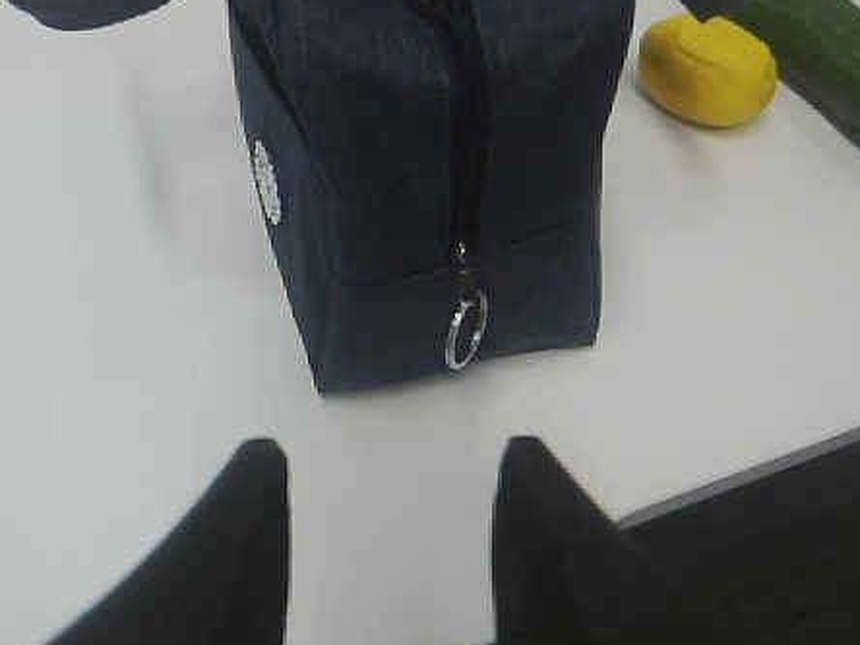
How distant is the lunch bag at (421, 113) from the gripper fingertips?
Answer: 6.1 inches
